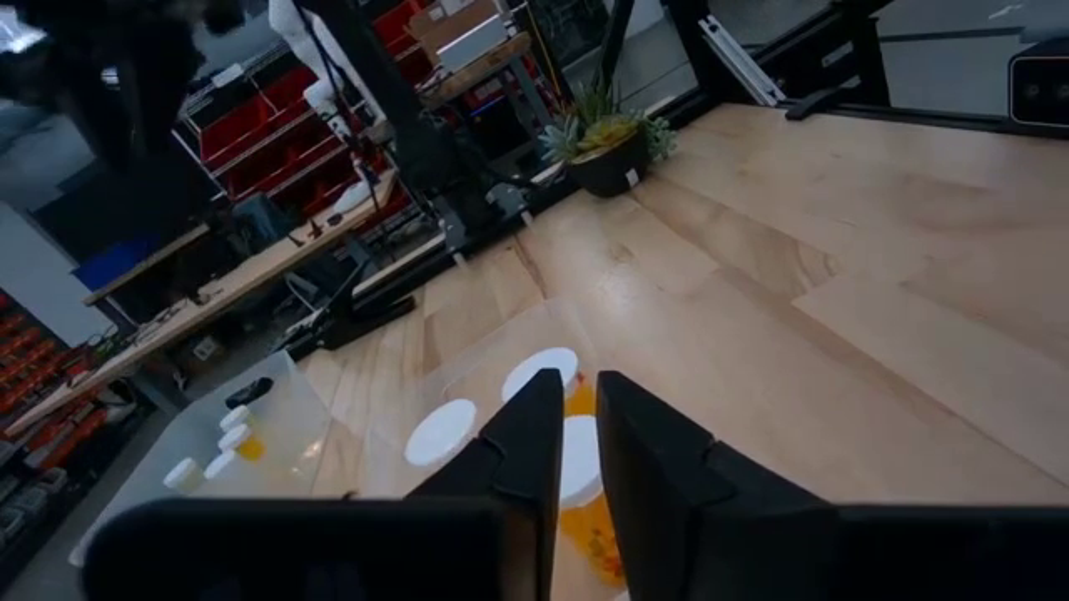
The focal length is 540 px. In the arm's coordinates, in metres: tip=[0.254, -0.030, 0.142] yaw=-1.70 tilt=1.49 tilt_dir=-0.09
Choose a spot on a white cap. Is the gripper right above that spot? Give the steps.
White cap: pixel (440, 436)
Spot straight below the gripper: below the picture
Gap right in the picture ≈ -0.113 m
Gap up in the picture ≈ 0.141 m
Picture right, in the arm's axes = (cos(yaw), sin(yaw)) = (cos(-1.70), sin(-1.70)) = (-0.129, -0.992)
Picture up, in the arm's axes = (-sin(yaw), cos(yaw)) = (0.992, -0.129)
Move = gap right × picture right + gap up × picture up = -0.113 × (-0.129, -0.992) + 0.141 × (0.992, -0.129) = (0.154, 0.094) m
Target = tip + move = (0.254, -0.030) + (0.154, 0.094) = (0.408, 0.064) m
Length of the move = √(0.154² + 0.094²) = 0.180 m
Lined up (within 0.02 m)? 0.180 ≥ 0.02, so no
